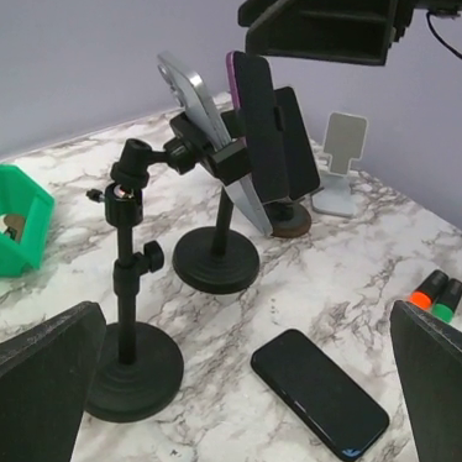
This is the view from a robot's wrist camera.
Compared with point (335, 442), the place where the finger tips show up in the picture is higher.
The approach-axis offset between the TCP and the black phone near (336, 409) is 113 millimetres.
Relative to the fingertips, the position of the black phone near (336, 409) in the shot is lower.
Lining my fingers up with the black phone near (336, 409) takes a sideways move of 77 millimetres to the right.
